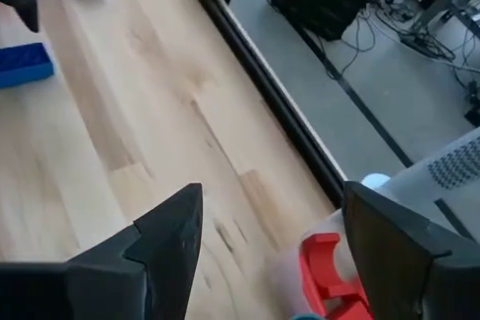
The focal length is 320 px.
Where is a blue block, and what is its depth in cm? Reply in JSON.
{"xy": [20, 63], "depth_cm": 32.7}
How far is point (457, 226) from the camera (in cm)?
168.9
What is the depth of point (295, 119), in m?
0.43
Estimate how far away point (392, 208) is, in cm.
8.1
